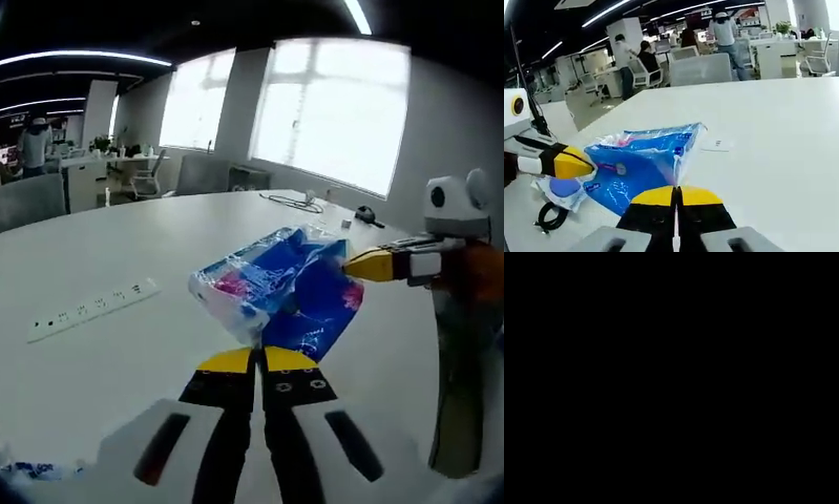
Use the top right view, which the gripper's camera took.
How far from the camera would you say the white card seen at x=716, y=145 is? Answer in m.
0.479 m.
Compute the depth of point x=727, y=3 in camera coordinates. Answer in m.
4.730 m.
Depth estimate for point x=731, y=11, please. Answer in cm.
481.0 cm.
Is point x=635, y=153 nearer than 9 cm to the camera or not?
Nope.
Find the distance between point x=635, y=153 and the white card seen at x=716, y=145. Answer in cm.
35.7 cm.
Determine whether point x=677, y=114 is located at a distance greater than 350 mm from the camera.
Yep.
